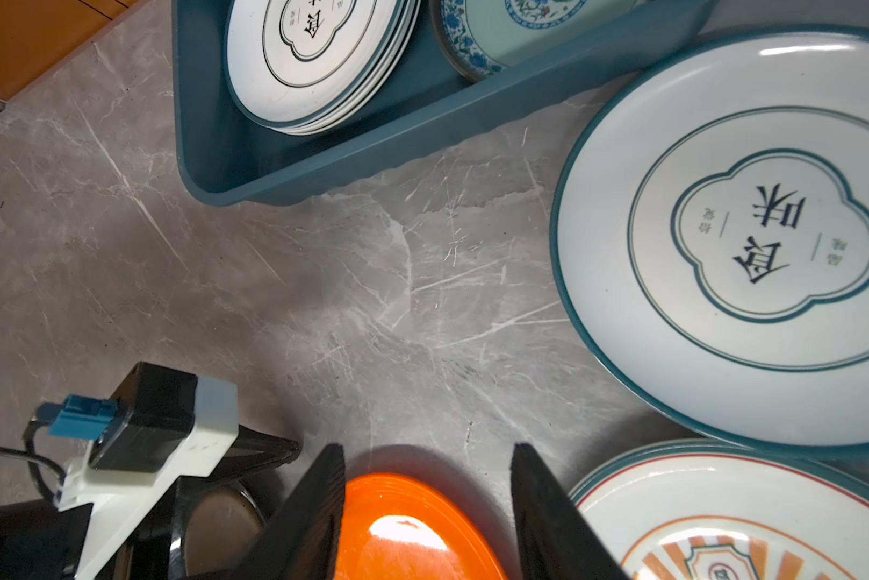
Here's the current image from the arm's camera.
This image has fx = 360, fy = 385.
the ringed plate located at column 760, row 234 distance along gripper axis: 9.7 centimetres
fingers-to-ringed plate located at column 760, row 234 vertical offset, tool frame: up: 1.8 centimetres
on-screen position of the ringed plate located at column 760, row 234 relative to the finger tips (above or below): above
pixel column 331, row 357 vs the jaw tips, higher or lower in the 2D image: higher
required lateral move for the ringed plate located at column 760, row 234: right
